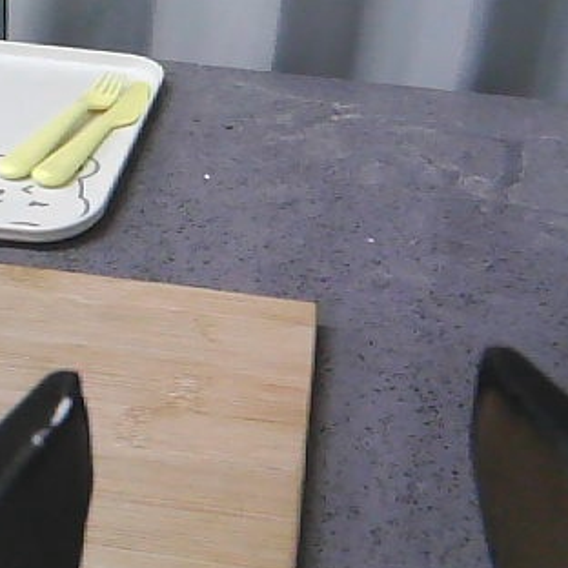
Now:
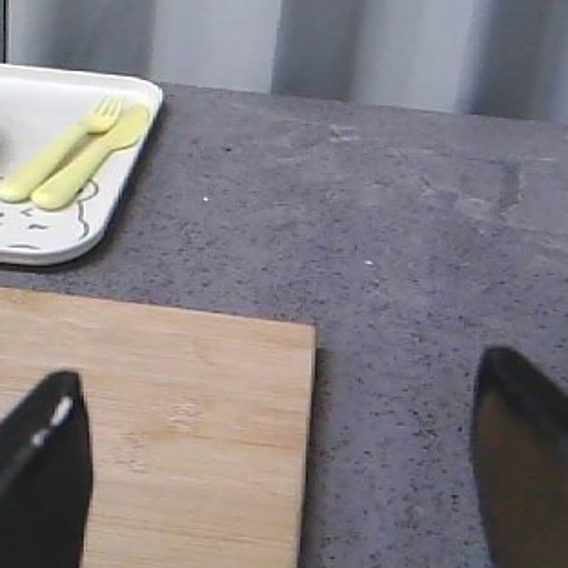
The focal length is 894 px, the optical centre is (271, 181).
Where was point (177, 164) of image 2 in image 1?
[178, 143]
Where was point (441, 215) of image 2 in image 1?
[443, 193]
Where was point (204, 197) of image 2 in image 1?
[206, 175]
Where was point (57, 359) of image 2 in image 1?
[58, 336]
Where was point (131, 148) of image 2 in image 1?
[132, 126]
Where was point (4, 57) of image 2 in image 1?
[4, 34]
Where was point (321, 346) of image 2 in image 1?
[322, 324]
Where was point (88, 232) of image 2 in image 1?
[89, 209]
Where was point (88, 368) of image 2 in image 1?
[89, 345]
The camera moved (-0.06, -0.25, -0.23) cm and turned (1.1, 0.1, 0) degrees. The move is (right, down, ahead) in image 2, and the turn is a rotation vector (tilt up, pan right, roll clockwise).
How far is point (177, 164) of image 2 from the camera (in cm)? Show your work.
Match in image 1: (178, 143)
Lens distortion: small
Without the rotation = (178, 143) rotated by (-1.1, -0.1, 0) degrees = (176, 160)
Shift in y = 160 - 164 = -4 px, too small to triangulate
Estimated depth ≈ 61.2 cm
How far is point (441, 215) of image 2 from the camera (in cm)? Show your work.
Match in image 1: (443, 193)
Lens distortion: small
Without the rotation = (443, 193) rotated by (-1.1, -0.1, 0) degrees = (441, 210)
Shift in y = 210 - 215 = -5 px, too small to triangulate
Estimated depth ≈ 58.0 cm
